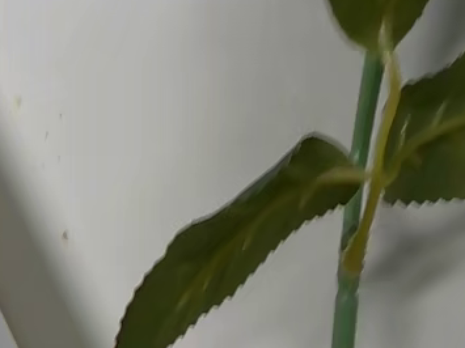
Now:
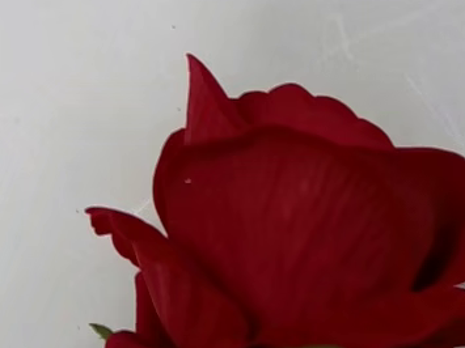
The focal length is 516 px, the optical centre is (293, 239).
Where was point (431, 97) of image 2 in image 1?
out of view
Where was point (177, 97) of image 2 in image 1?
out of view
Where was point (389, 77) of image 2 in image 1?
out of view
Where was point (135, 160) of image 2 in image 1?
out of view
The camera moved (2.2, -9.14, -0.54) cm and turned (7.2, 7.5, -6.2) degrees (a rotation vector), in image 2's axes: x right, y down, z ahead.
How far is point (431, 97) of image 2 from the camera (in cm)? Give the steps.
In image 1: out of view, so can't triangulate
Depth by eye: about 15.0 cm
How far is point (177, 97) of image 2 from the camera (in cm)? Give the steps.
In image 1: out of view, so can't triangulate
Depth by eye: about 16.1 cm
